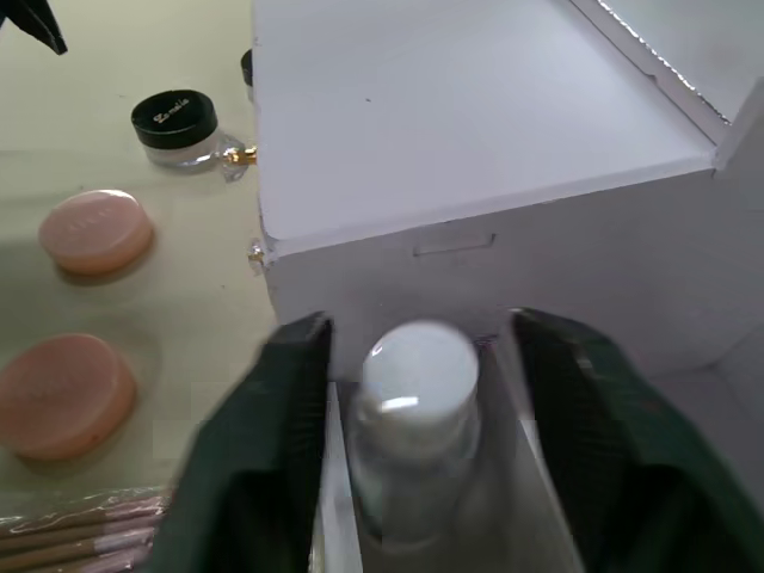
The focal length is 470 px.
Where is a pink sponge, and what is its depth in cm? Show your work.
Pixel: (67, 393)
Edges: (68, 334), (68, 457)
Size in the image = 457 - 334 = 123 px
True size: about 5.4 cm
Distance from the camera = focal length * true size / size in the image = 470 * 5.4 / 123 = 20.6 cm
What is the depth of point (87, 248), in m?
0.243
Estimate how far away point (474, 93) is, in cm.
13.8
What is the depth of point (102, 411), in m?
0.190
